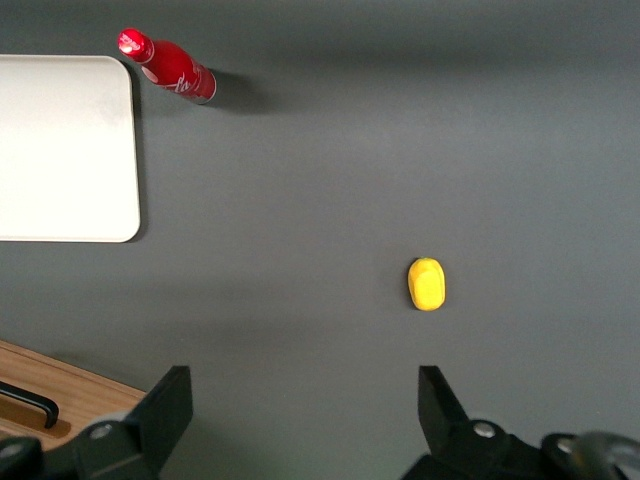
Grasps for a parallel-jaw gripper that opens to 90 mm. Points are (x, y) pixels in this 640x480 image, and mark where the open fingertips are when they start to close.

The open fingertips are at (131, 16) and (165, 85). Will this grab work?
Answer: Yes

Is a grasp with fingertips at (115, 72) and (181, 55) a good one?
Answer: Yes

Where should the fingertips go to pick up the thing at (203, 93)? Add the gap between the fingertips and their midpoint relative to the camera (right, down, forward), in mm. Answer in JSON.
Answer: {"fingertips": [[138, 81], [167, 35]], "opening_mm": 56, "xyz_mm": [-180, -191, 401]}

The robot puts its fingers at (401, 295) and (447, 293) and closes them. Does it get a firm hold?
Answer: Yes

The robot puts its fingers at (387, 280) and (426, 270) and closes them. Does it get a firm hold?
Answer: No

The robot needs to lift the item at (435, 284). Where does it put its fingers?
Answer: [[401, 285], [447, 278]]

